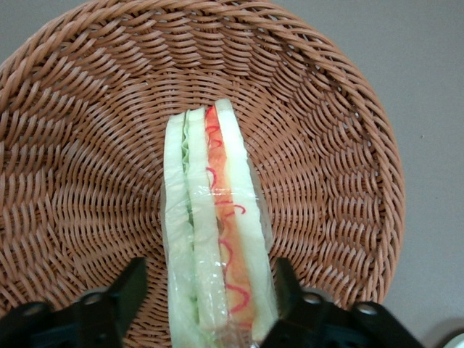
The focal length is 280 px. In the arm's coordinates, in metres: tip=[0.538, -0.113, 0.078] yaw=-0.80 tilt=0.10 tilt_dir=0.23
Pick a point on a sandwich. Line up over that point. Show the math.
Sandwich: at (214, 232)
Where the gripper would land: (213, 267)
Gap right in the image ~ 0.002 m
Gap up in the image ~ 0.028 m
Image right, in the arm's axes = (cos(yaw), sin(yaw)) = (cos(-0.80), sin(-0.80)) = (0.697, -0.717)
Image up, in the arm's axes = (-sin(yaw), cos(yaw)) = (0.717, 0.697)
Move = gap right * image right + gap up * image up = 0.002 * (0.697, -0.717) + 0.028 * (0.717, 0.697) = (0.021, 0.018) m
New position = tip + move = (0.538, -0.113) + (0.021, 0.018) = (0.559, -0.095) m
Distance to move = sqrt(0.021**2 + 0.018**2) = 0.028 m
Already lined up (within 0.02 m)? 0.028 >= 0.02, so no
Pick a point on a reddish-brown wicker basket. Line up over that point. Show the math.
Reddish-brown wicker basket: at (88, 145)
Where the gripper would land: (213, 267)
Gap right in the image ~ -0.097 m
Gap up in the image ~ 0.074 m
Image right, in the arm's axes = (cos(yaw), sin(yaw)) = (cos(-0.80), sin(-0.80)) = (0.697, -0.717)
Image up, in the arm's axes = (-sin(yaw), cos(yaw)) = (0.717, 0.697)
Move = gap right * image right + gap up * image up = -0.097 * (0.697, -0.717) + 0.074 * (0.717, 0.697) = (-0.015, 0.121) m
New position = tip + move = (0.538, -0.113) + (-0.015, 0.121) = (0.523, 0.008) m
Distance to move = sqrt((-0.015)**2 + 0.121**2) = 0.122 m
Already lined up (within 0.02 m)? 0.122 >= 0.02, so no
